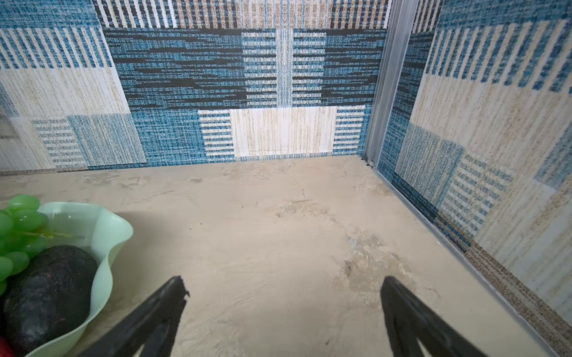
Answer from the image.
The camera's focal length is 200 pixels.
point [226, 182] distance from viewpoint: 40cm
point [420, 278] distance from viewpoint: 23cm
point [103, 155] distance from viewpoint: 47cm
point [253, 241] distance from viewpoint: 28cm
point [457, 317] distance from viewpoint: 20cm
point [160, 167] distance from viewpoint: 45cm
